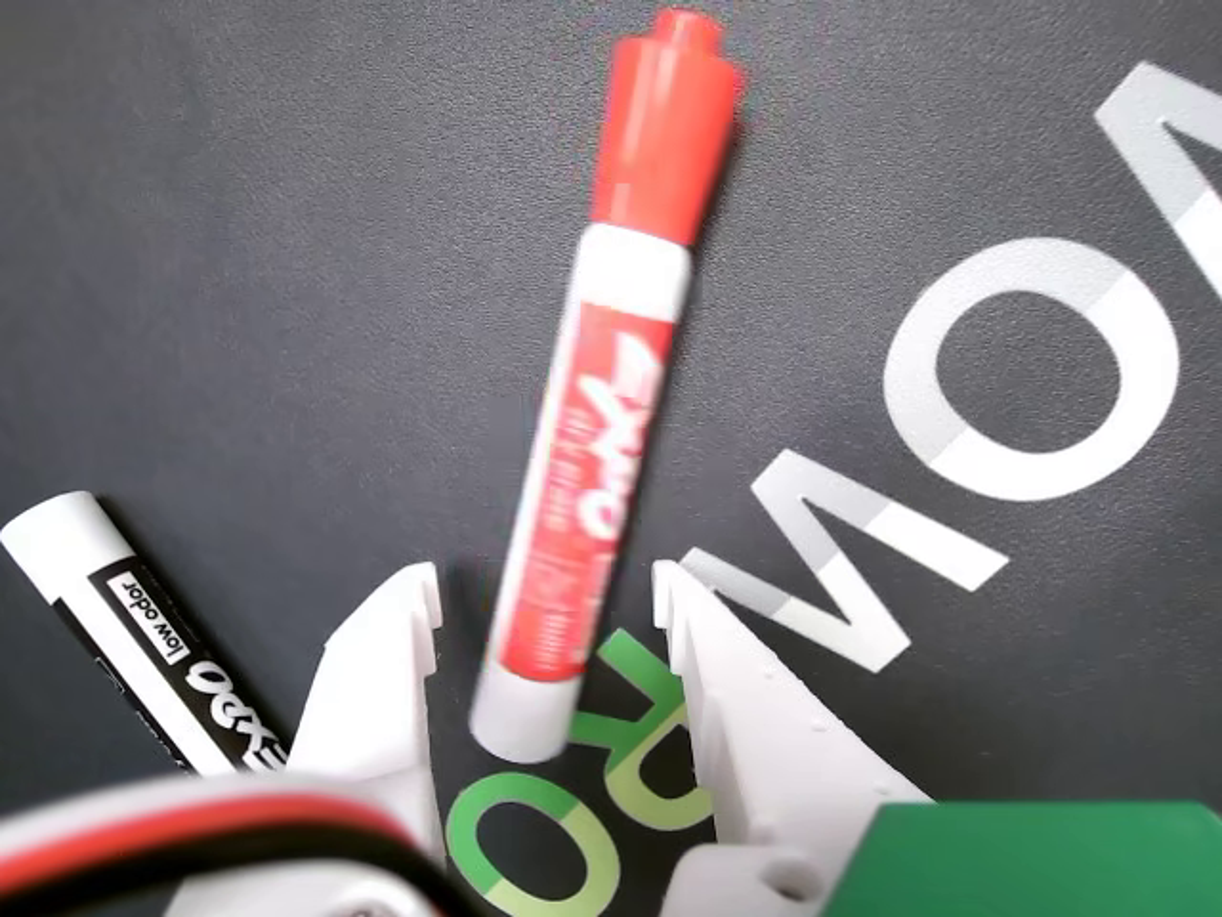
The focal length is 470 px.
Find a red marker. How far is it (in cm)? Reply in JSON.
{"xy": [669, 123], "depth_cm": 8.3}
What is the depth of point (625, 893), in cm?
13.8
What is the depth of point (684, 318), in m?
0.100
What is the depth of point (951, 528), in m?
0.094
